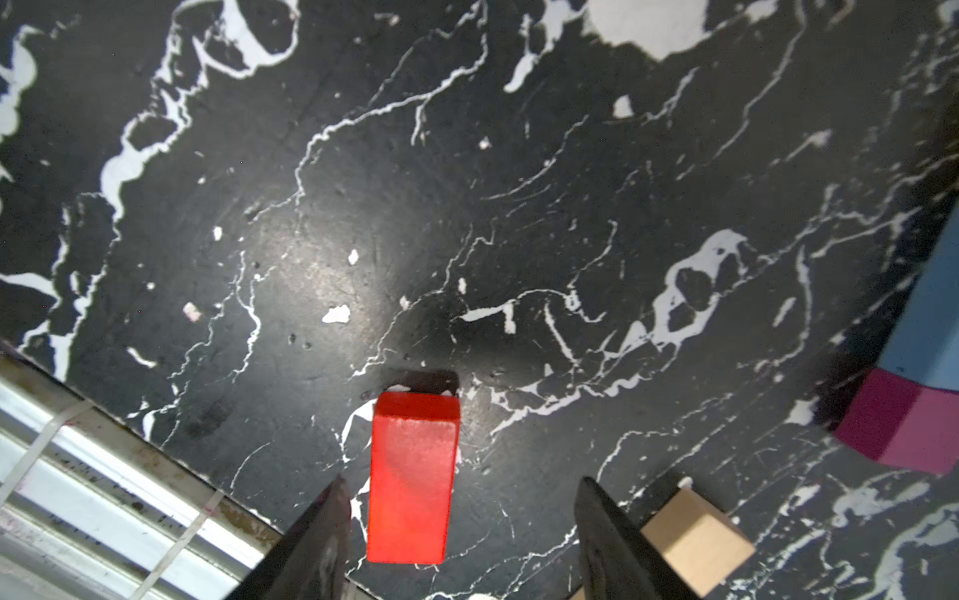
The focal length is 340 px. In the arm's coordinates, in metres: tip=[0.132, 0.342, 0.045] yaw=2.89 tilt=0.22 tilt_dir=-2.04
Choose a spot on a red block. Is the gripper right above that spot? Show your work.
Red block: pixel (414, 419)
Going straight down, the gripper lands at: (464, 445)
Error right in the image: about -0.016 m
Error up in the image: about 0.010 m
Image right, in the arm's axes = (cos(yaw), sin(yaw)) = (cos(2.89), sin(2.89)) = (-0.969, 0.249)
Image up, in the arm's axes = (-sin(yaw), cos(yaw)) = (-0.249, -0.969)
Move = error right * image right + error up * image up = -0.016 * (-0.969, 0.249) + 0.010 * (-0.249, -0.969) = (0.013, -0.014) m
Target = tip + move = (0.132, 0.342) + (0.013, -0.014) = (0.145, 0.328) m
Distance to move = sqrt(0.013^2 + (-0.014)^2) = 0.019 m
Lined up (within 0.02 m)? 0.019 < 0.02, so yes
